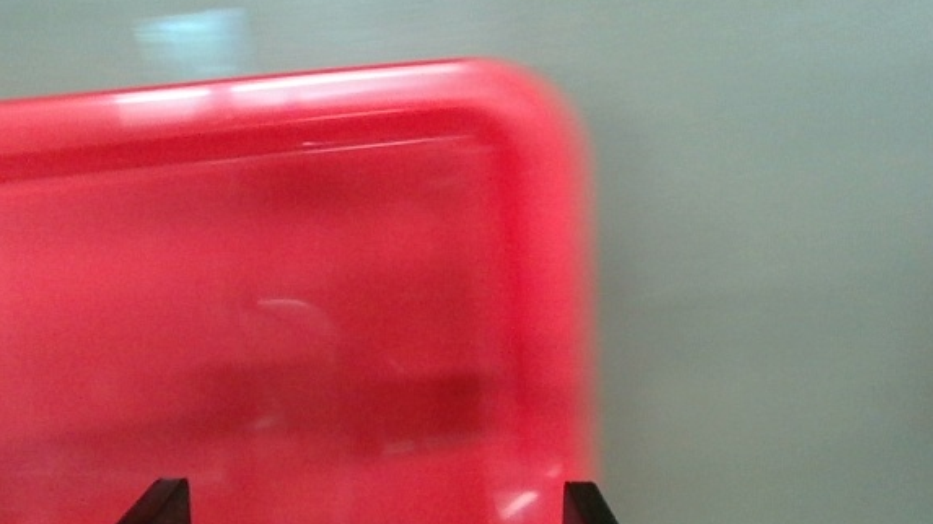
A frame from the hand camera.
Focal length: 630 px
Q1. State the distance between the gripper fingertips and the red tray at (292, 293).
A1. 3.1 in.

